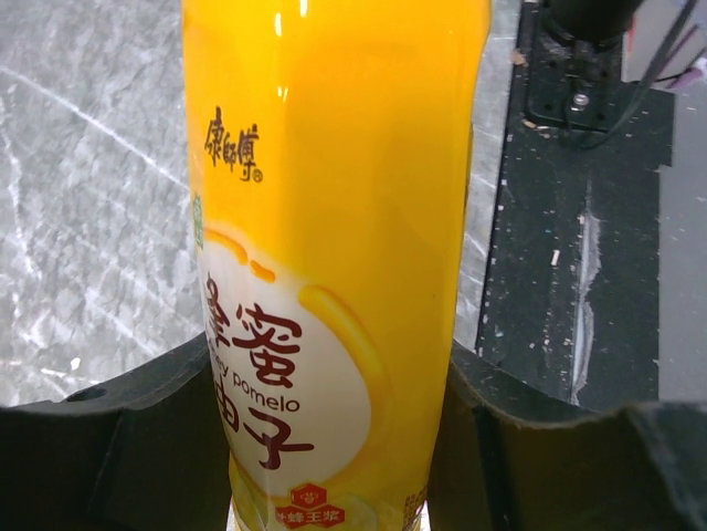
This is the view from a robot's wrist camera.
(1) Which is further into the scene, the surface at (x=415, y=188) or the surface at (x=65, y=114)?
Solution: The surface at (x=65, y=114).
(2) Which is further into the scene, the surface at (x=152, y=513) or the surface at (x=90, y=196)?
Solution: The surface at (x=90, y=196).
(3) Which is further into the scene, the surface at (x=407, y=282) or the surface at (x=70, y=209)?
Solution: The surface at (x=70, y=209).
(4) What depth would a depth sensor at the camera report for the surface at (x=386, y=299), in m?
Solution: 0.067 m.
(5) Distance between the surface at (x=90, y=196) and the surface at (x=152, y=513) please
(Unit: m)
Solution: 0.302 m.
